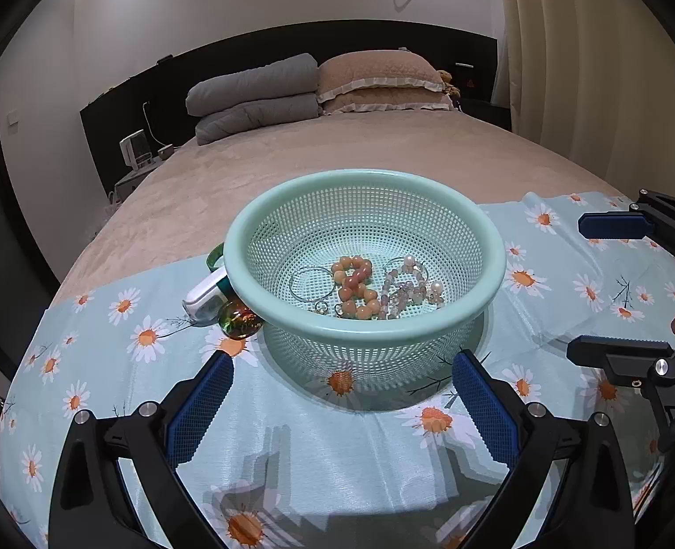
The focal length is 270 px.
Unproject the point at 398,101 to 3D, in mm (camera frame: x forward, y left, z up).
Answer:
(1131, -302, 863)

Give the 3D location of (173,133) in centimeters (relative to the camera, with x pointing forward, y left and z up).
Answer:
(130.2, 102.9, 88.3)

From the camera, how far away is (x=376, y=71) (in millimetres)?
1031

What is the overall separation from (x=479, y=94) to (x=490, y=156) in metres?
1.436

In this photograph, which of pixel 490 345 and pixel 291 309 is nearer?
pixel 291 309

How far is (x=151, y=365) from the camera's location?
0.202m

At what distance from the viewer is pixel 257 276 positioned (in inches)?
7.90

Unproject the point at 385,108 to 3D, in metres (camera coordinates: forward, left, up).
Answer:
(1.141, -0.233, 0.812)

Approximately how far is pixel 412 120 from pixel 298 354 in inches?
38.44

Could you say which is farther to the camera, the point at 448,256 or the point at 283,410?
the point at 448,256

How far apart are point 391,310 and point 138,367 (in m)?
0.246

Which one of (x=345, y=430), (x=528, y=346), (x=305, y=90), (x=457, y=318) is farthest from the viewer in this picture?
(x=305, y=90)

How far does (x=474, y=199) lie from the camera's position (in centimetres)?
37.0

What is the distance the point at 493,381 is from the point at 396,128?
0.869m

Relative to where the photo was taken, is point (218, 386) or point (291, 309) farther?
point (291, 309)

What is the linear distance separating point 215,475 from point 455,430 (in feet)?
0.539

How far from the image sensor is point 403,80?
1.045 m

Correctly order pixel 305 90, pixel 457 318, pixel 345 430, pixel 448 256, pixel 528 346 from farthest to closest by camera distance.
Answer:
pixel 305 90
pixel 448 256
pixel 528 346
pixel 345 430
pixel 457 318

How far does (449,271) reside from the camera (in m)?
0.239

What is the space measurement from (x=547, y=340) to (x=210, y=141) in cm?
133.9

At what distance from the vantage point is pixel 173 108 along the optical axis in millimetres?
1206

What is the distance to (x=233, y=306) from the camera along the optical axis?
9.36 inches

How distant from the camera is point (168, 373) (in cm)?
19.6
